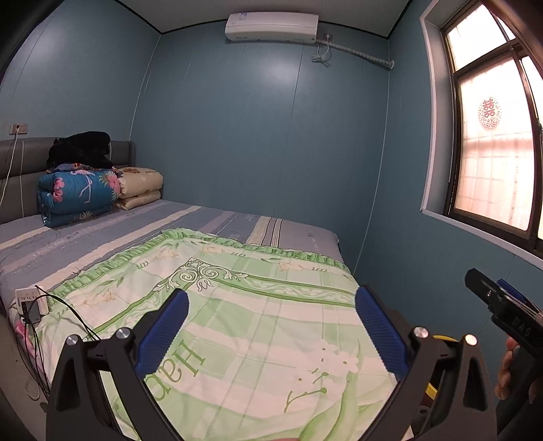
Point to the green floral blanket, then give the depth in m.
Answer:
(257, 305), 0.592 m

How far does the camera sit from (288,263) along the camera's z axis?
2.859 ft

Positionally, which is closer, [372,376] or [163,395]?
[163,395]

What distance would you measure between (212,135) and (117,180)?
963 mm

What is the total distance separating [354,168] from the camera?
65.18 inches

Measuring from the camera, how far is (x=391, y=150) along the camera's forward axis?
1388 millimetres

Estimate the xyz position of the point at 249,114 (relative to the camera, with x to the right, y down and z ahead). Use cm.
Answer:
(-19.6, -105.0, 167.4)

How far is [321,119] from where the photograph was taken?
62.78 inches

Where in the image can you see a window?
[491,152]

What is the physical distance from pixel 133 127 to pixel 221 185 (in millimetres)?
1428

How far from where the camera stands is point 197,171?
1876 millimetres

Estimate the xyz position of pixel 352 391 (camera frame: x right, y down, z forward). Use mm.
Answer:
(162, 321, 302)

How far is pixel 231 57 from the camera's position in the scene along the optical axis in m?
1.528

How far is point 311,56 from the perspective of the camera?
143.1 centimetres

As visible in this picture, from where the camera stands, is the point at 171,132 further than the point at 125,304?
Yes

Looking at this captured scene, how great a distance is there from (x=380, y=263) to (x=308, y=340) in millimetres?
1119

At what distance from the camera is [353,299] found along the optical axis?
641 millimetres

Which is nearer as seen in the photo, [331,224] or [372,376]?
[372,376]

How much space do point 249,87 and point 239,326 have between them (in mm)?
1937

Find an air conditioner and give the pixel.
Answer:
(271, 26)
